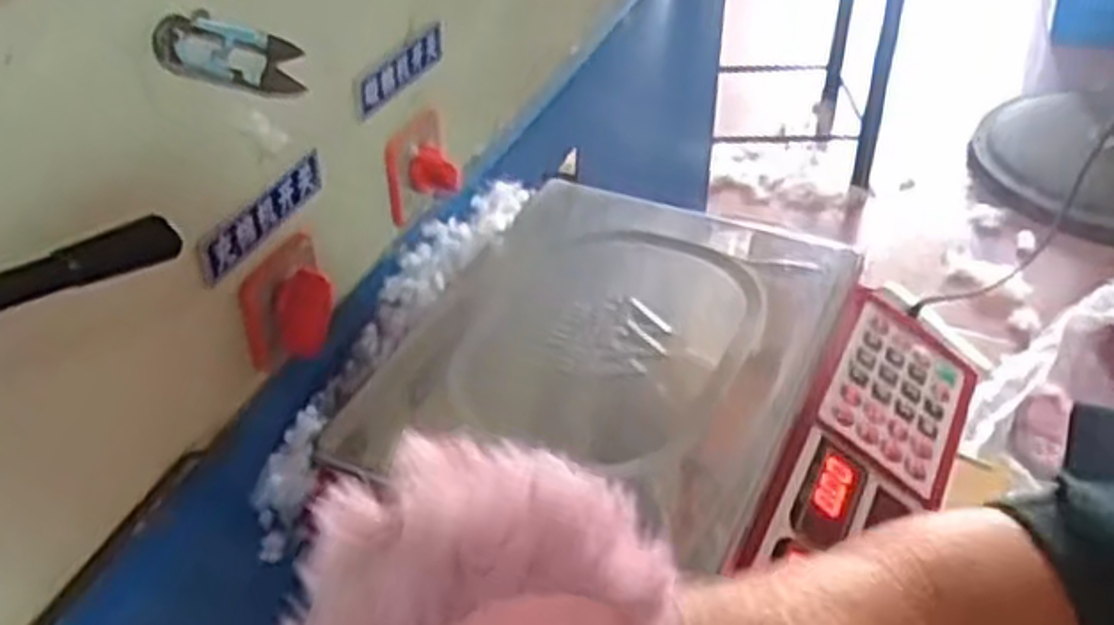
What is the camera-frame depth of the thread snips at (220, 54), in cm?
54.5
